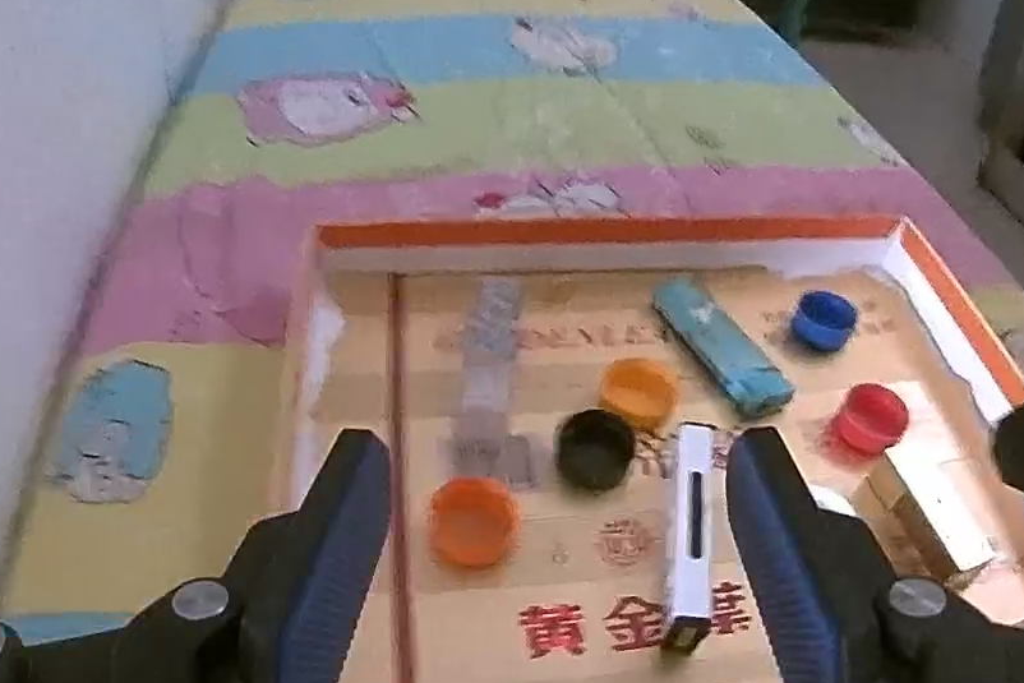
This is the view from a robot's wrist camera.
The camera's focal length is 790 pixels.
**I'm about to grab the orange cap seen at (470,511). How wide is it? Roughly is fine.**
Looks like 3 cm.

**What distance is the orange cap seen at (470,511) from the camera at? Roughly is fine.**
Looks like 25 cm.

